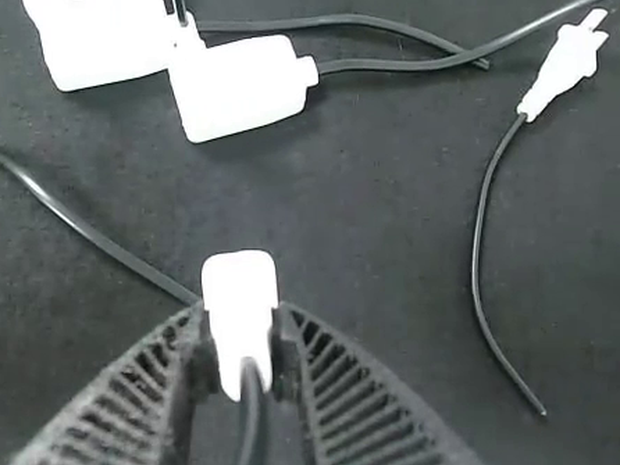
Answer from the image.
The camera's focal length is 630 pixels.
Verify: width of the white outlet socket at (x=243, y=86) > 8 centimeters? no
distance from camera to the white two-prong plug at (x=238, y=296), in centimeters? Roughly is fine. 13
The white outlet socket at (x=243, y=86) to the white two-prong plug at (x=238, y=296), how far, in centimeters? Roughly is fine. 13
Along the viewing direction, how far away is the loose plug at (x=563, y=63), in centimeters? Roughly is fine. 25
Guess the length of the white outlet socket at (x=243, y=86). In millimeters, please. 57
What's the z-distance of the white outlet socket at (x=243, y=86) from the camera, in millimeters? 240
